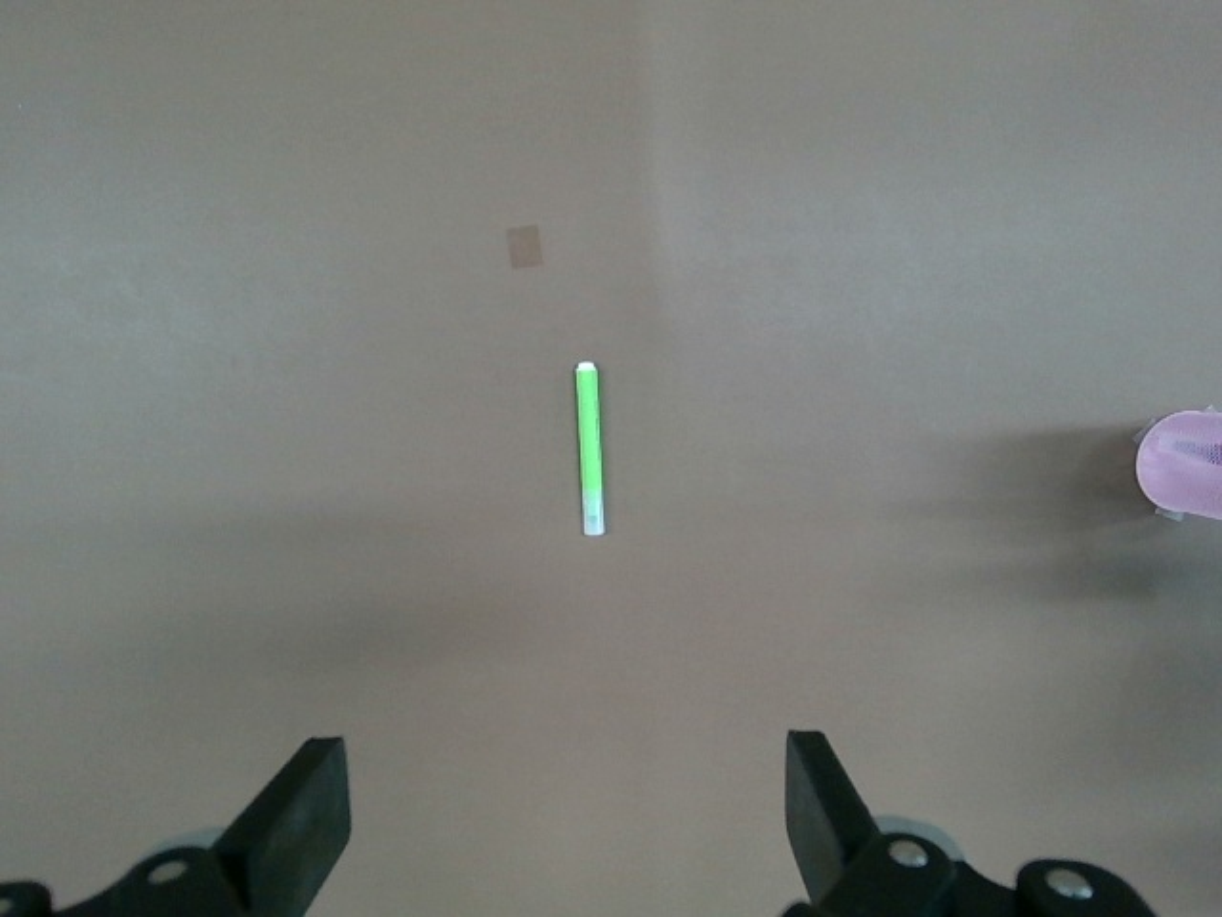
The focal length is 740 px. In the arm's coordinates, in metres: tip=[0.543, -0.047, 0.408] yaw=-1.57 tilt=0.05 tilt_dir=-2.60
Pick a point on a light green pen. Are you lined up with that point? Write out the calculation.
Light green pen: pixel (587, 373)
Where the gripper would land: (589, 476)
Gap right in the image ≈ 0.001 m
Gap up in the image ≈ 0.079 m
Image right, in the arm's axes = (cos(yaw), sin(yaw)) = (cos(-1.57), sin(-1.57)) = (0.001, -1.000)
Image up, in the arm's axes = (-sin(yaw), cos(yaw)) = (1.000, 0.001)
Move = gap right × image right + gap up × image up = 0.001 × (0.001, -1.000) + 0.079 × (1.000, 0.001) = (0.079, -0.001) m
Target = tip + move = (0.543, -0.047) + (0.079, -0.001) = (0.622, -0.048) m
Distance to move = √(0.079² + (-0.001)²) = 0.079 m
Lined up (within 0.02 m)? 0.079 ≥ 0.02, so no
